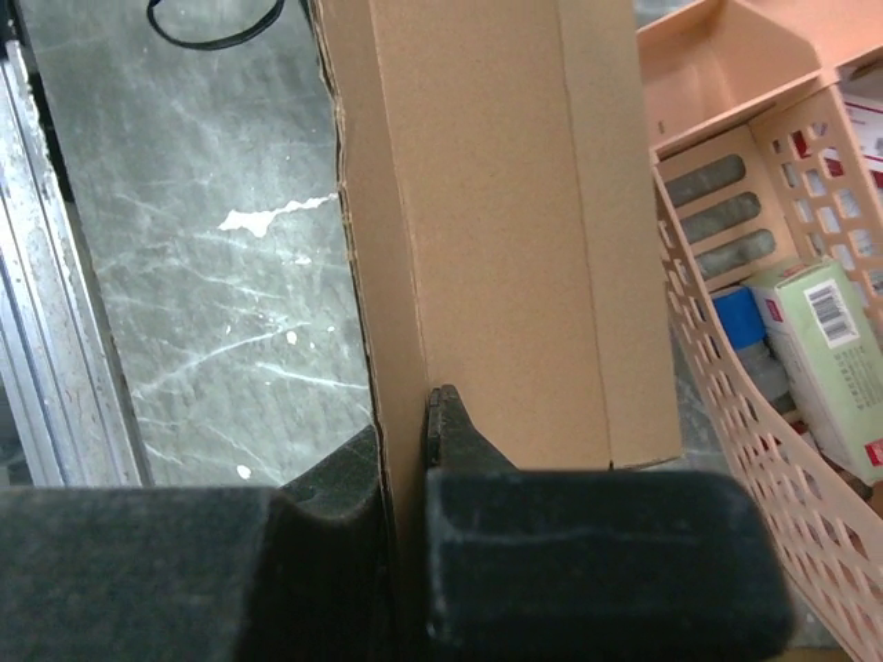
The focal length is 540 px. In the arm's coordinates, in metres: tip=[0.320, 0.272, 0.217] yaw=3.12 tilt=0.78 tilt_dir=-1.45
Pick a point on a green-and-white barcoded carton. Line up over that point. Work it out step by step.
Green-and-white barcoded carton: pixel (822, 341)
Going straight down, the gripper lands at: (459, 361)
Offset right in the image ~ 0.170 m
Offset up in the image ~ -0.003 m
Image right, in the arm's axes = (cos(yaw), sin(yaw)) = (cos(3.12), sin(3.12)) = (-1.000, 0.022)
Image up, in the arm's axes = (-sin(yaw), cos(yaw)) = (-0.022, -1.000)
Move = offset right * image right + offset up * image up = 0.170 * (-1.000, 0.022) + (-0.003) * (-0.022, -1.000) = (-0.170, 0.007) m
New position = tip + move = (0.320, 0.272) + (-0.170, 0.007) = (0.150, 0.279) m
Length of the move = sqrt((-0.170)**2 + 0.007**2) = 0.170 m
Lined up before moving (within 0.02 m)? 0.170 >= 0.02, so no
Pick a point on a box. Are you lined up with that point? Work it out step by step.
Box: pixel (498, 193)
Going straight down, the gripper lands at: (459, 361)
Offset right in the image ~ 0.013 m
Offset up in the image ~ 0.058 m
Image right, in the arm's axes = (cos(yaw), sin(yaw)) = (cos(3.12), sin(3.12)) = (-1.000, 0.022)
Image up, in the arm's axes = (-sin(yaw), cos(yaw)) = (-0.022, -1.000)
Move = offset right * image right + offset up * image up = 0.013 * (-1.000, 0.022) + 0.058 * (-0.022, -1.000) = (-0.014, -0.058) m
New position = tip + move = (0.320, 0.272) + (-0.014, -0.058) = (0.306, 0.214) m
Length of the move = sqrt((-0.014)**2 + (-0.058)**2) = 0.060 m
Lined up (within 0.02 m)? 0.060 >= 0.02, so no
